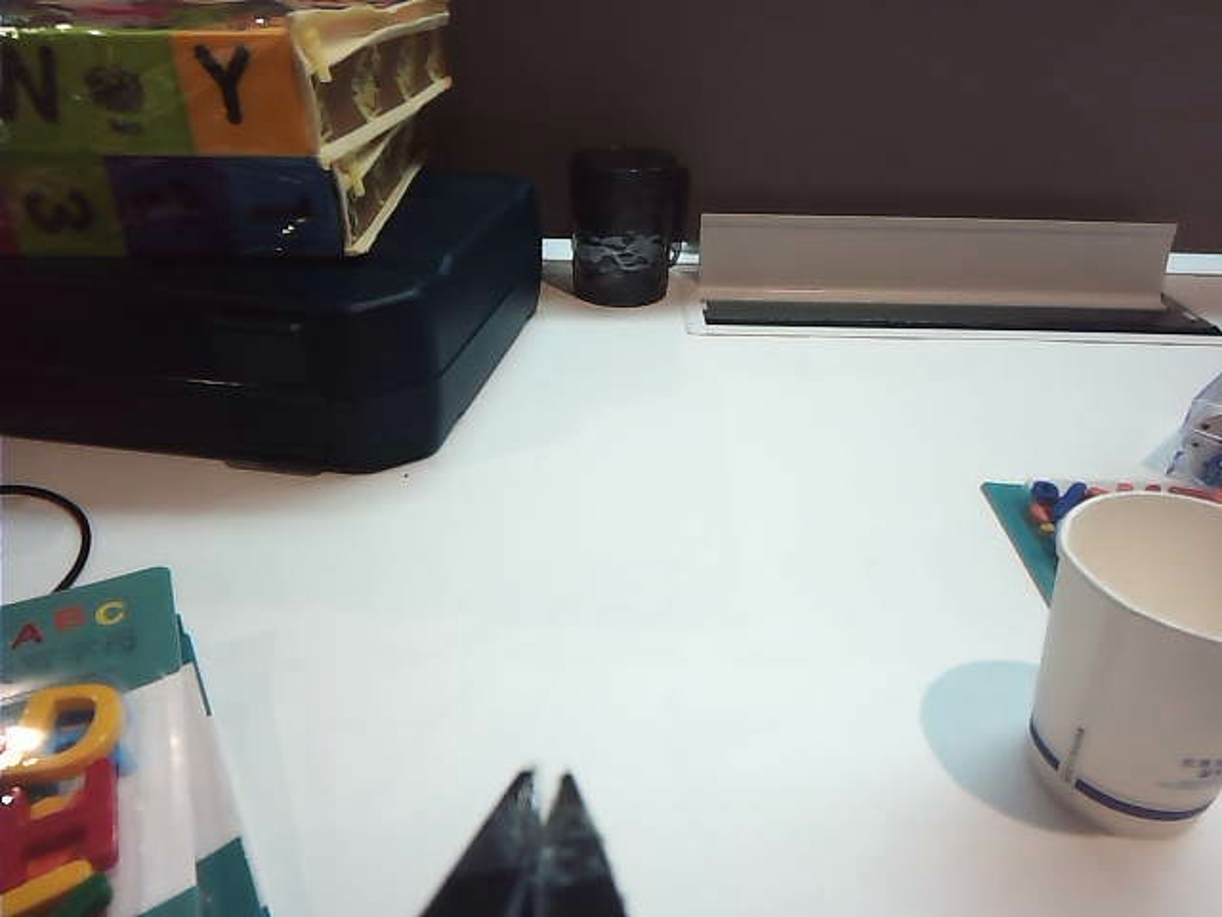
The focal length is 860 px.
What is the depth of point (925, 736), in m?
0.30
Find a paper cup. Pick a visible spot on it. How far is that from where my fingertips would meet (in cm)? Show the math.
Where the fingertips would meet: pixel (542, 808), depth ≈ 9.5 cm
Paper cup: pixel (1137, 660), depth ≈ 23.0 cm
Forward = object depth - fingertip depth = 23.0 - 9.5 = 13.5 cm
Right of the fingertips ≈ 14.4 cm
Down from the fingertips ≈ 1.5 cm
Total distance = √(forward² + right² + down²) = √(13.5² + 14.4² + 1.5²) = 19.8 cm
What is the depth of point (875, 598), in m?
0.36
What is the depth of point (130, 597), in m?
0.30
